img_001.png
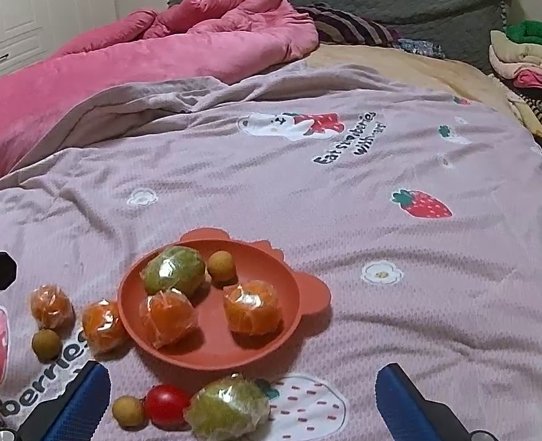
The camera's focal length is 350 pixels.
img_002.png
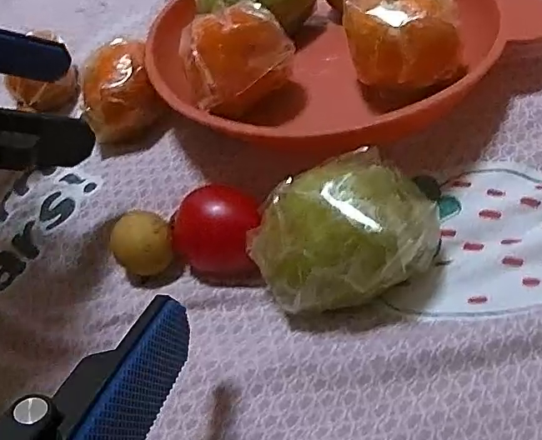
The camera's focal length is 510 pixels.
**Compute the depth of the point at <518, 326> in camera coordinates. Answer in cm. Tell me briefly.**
The camera is 12.3 centimeters from the point at <518, 326>.

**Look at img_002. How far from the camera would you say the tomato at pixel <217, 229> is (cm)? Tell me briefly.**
15.9 centimeters or so.

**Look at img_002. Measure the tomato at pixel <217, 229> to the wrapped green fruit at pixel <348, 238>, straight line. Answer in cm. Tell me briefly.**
Somewhere around 4.8 centimeters.

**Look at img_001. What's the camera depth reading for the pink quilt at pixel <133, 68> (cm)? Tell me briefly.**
The pink quilt at pixel <133, 68> sits about 59.2 centimeters away.

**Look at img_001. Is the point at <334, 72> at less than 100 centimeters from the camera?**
yep

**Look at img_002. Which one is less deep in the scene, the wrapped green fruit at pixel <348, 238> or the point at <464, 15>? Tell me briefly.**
Looks like the wrapped green fruit at pixel <348, 238>.

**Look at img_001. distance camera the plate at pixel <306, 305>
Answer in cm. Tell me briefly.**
24.6 centimeters from the camera.

